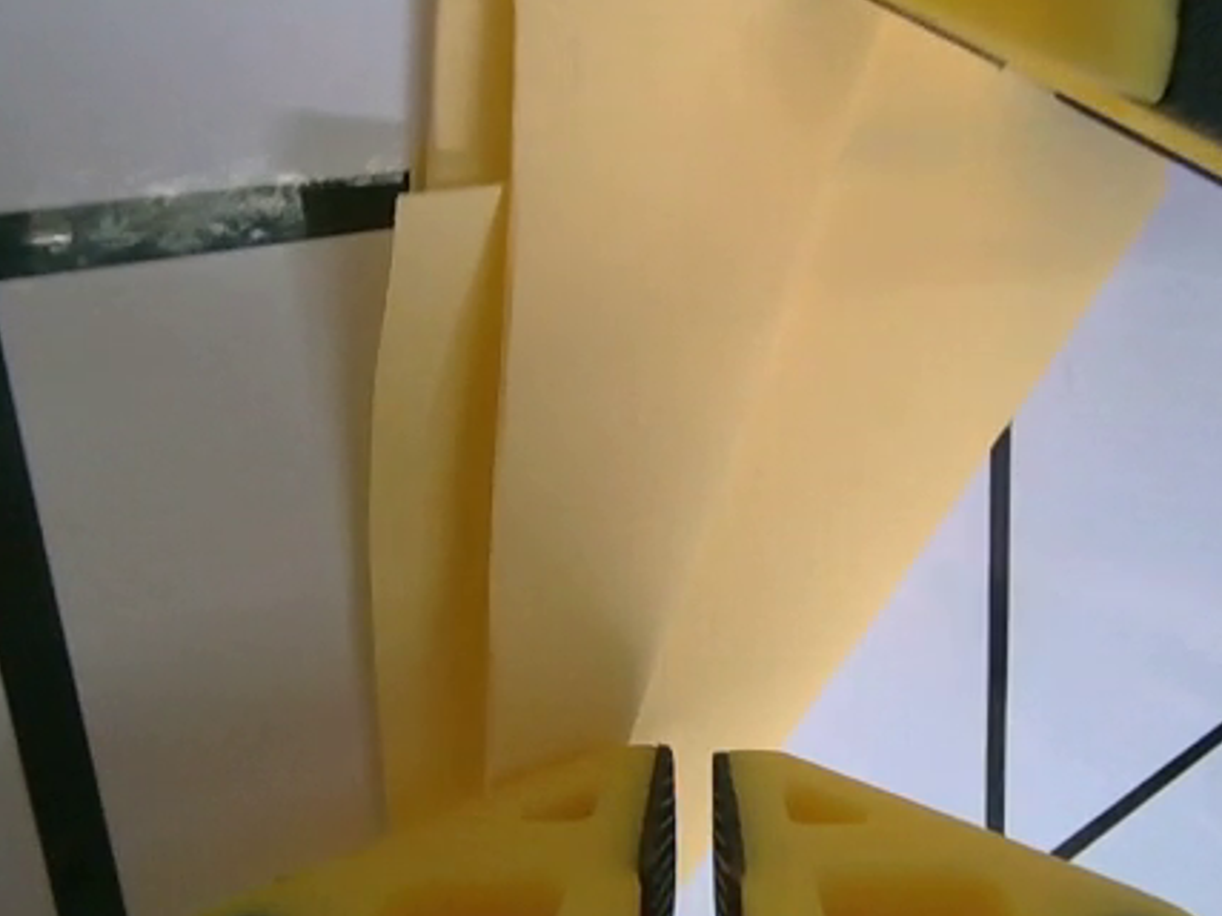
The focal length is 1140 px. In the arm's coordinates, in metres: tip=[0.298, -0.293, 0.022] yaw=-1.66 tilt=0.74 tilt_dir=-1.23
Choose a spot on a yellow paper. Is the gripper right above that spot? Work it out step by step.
Yellow paper: at (439, 350)
Going straight down, the gripper lands at: (614, 748)
Gap right in the image ~ -0.016 m
Gap up in the image ~ 0.038 m
Image right, in the arm's axes = (cos(yaw), sin(yaw)) = (cos(-1.66), sin(-1.66)) = (-0.089, -0.996)
Image up, in the arm's axes = (-sin(yaw), cos(yaw)) = (0.996, -0.089)
Move = gap right * image right + gap up * image up = -0.016 * (-0.089, -0.996) + 0.038 * (0.996, -0.089) = (0.039, 0.013) m
New position = tip + move = (0.298, -0.293) + (0.039, 0.013) = (0.337, -0.280) m
Distance to move = sqrt(0.039**2 + 0.013**2) = 0.041 m
Lined up (within 0.02 m)? 0.041 >= 0.02, so no
